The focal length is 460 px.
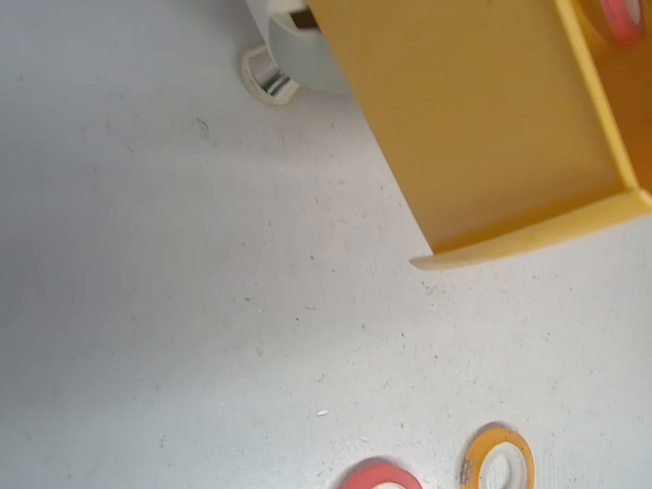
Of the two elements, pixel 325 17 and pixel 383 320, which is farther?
pixel 383 320

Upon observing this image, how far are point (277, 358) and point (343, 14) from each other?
14.9 centimetres

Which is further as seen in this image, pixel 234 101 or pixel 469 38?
pixel 234 101

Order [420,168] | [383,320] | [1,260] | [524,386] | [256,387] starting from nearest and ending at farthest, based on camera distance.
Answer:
[420,168], [1,260], [256,387], [383,320], [524,386]

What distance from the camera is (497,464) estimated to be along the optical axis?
0.262 meters

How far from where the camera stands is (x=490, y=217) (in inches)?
4.27

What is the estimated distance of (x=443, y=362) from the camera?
25.8 cm

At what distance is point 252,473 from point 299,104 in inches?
6.57

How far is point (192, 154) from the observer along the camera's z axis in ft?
0.726

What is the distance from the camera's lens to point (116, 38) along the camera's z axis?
21.6cm

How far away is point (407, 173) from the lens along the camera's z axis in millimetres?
131

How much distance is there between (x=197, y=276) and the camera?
215mm

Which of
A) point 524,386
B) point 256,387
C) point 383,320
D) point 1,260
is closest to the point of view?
point 1,260

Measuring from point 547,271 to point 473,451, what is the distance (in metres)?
0.132

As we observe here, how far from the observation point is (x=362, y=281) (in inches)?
9.66

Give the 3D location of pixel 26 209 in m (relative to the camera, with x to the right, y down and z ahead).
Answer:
(-0.104, -0.011, 0.197)

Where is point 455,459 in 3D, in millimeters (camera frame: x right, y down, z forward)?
(77, 119, 253)

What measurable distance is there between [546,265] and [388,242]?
0.442ft

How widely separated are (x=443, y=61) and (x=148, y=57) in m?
0.158

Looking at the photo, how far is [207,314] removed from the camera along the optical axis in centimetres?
21.4

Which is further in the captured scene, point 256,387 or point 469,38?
point 256,387

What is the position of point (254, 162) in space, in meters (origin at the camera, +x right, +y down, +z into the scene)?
(-0.030, -0.035, 0.231)

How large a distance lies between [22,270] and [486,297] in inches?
8.95
